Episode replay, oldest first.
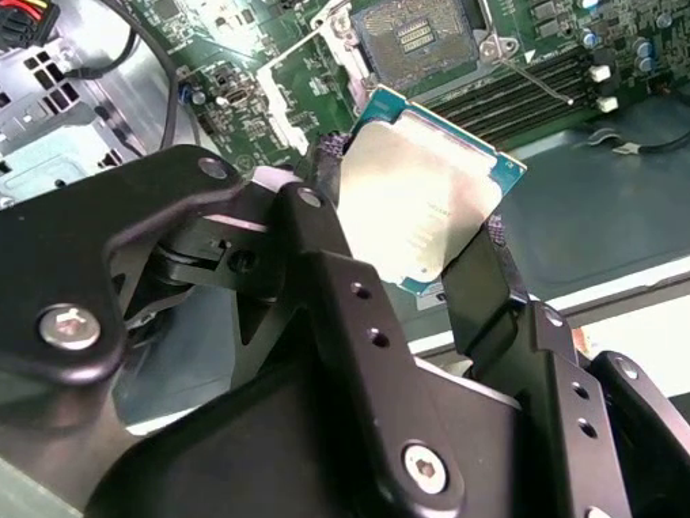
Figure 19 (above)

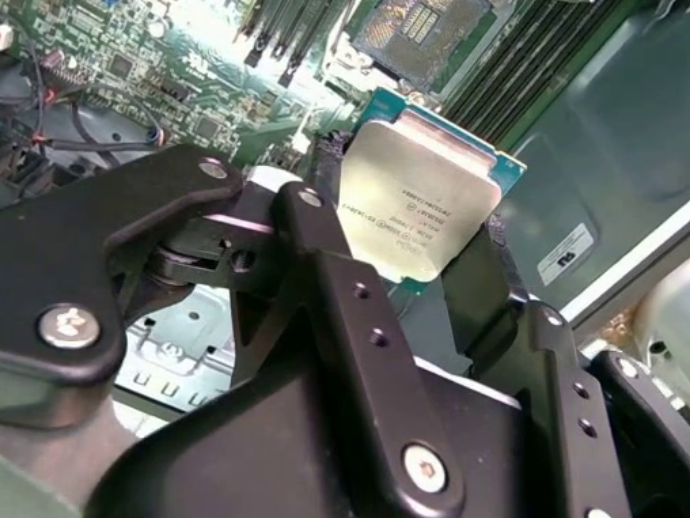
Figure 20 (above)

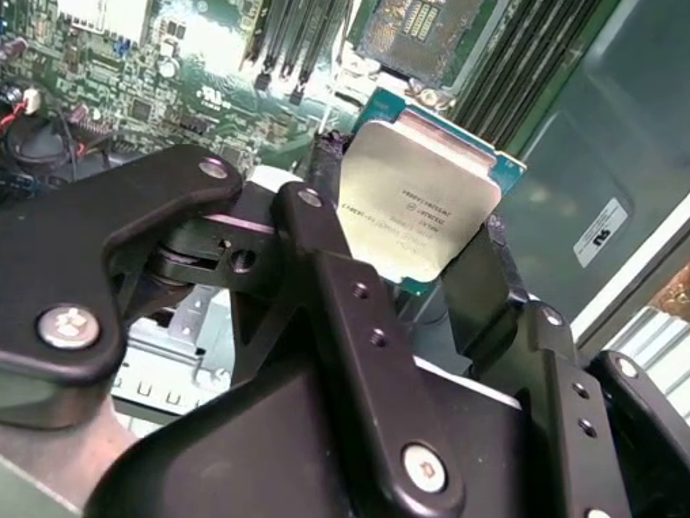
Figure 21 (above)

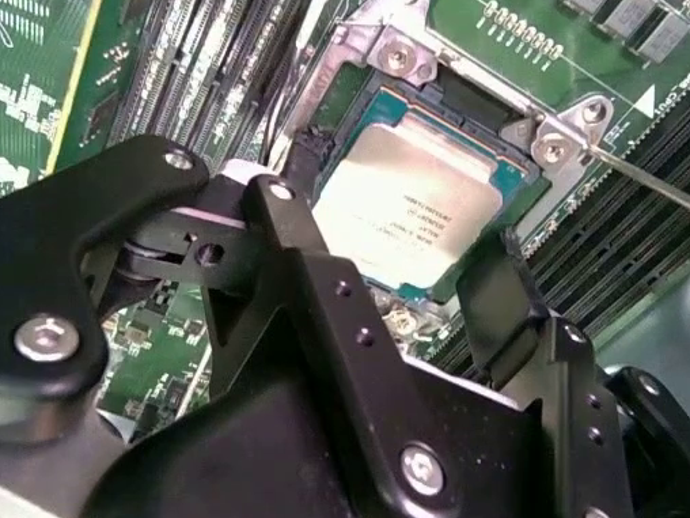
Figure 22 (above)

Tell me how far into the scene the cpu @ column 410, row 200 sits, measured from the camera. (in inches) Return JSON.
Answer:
{"result_in": 5.6}
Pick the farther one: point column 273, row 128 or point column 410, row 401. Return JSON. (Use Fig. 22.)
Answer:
{"result": "point column 273, row 128"}
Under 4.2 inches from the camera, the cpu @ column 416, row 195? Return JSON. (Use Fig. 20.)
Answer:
{"result": false}
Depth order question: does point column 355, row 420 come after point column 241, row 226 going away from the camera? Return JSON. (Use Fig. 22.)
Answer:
{"result": false}
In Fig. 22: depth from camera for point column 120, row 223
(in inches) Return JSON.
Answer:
{"result_in": 3.3}
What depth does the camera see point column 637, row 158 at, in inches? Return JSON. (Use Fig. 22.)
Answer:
{"result_in": 5.5}
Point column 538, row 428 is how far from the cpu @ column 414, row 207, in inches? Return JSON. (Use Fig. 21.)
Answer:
{"result_in": 3.0}
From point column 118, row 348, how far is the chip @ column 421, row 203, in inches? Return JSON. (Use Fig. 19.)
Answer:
{"result_in": 3.8}
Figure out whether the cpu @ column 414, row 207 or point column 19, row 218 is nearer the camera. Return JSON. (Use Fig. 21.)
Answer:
{"result": "point column 19, row 218"}
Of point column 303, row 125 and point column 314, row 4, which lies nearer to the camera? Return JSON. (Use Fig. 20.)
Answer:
{"result": "point column 314, row 4"}
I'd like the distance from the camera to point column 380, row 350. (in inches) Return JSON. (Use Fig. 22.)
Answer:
{"result_in": 3.0}
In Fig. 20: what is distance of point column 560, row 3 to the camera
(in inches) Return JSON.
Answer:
{"result_in": 10.8}
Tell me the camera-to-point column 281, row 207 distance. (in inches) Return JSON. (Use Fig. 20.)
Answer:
{"result_in": 4.3}
